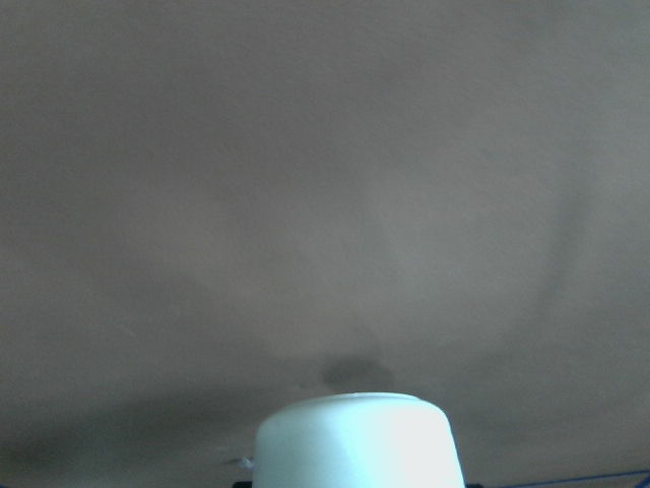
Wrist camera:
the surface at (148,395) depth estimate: 6 inches
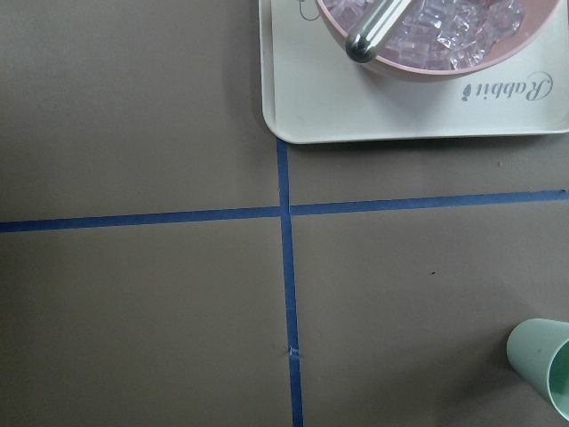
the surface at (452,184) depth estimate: 16 inches
